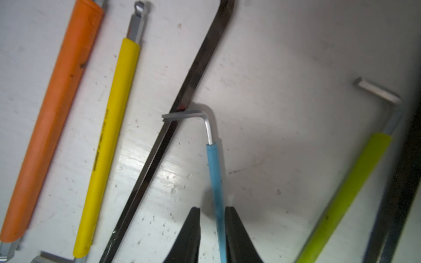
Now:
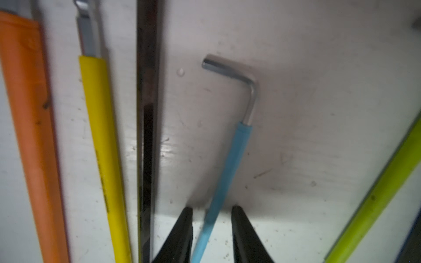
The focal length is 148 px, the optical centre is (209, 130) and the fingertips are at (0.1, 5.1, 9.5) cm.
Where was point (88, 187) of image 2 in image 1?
[83, 145]
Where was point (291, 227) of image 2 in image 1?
[255, 236]
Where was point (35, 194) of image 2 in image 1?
[38, 135]
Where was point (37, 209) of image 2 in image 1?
[32, 150]
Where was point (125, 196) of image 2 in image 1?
[112, 162]
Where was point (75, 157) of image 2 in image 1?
[84, 114]
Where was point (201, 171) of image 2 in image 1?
[187, 155]
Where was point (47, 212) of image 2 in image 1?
[39, 156]
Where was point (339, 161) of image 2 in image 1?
[300, 176]
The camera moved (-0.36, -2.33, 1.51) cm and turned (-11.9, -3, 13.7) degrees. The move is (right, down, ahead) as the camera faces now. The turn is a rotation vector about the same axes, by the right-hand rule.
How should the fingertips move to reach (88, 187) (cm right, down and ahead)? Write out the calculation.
In image 1: (83, 145)
Lens distortion: small
With the camera's turn undone = (83, 145) rotated by (11.9, 3, -13.7) degrees = (101, 141)
Shift in y = 141 - 187 = -46 px
Pixels from centre = 141 - 130 = 11 px
Depth = (focal length * move down - pixels from centre * move ahead) / shift = (148 * (-2.33) - 11 * 1.51) / (-46) = (-344.84 - 16.61) / (-46) = -361.45 / (-46) = 7.9 cm
Right of the camera ~ -6.5 cm
Down from the camera ~ 2.8 cm
From the fingertips = (right, down, depth) - fingertips = (-6.5, 2.8, 7.9) - (0.1, 5.1, 9.5) = (-6.6, -2.3, -1.6) cm
If I closed now, would that point be between the fingertips? no
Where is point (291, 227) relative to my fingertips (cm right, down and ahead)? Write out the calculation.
In image 1: (255, 236)
Lens distortion: small
With the camera's turn undone = (255, 236) rotated by (11.9, 3, -13.7) degrees = (277, 184)
Shift in y = 184 - 227 = -43 px
Pixels from centre = 184 - 130 = 54 px
Depth = (focal length * move down - pixels from centre * move ahead) / shift = (148 * (-2.33) - 54 * 1.51) / (-43) = (-344.84 - 81.54) / (-43) = -426.38 / (-43) = 9.9 cm
Right of the camera ~ 5.5 cm
Down from the camera ~ 6.1 cm
From the fingertips = (right, down, depth) - fingertips = (5.5, 6.1, 9.9) - (0.1, 5.1, 9.5) = (5.4, 1.0, 0.4) cm
If I closed now, would that point be between the fingertips? no
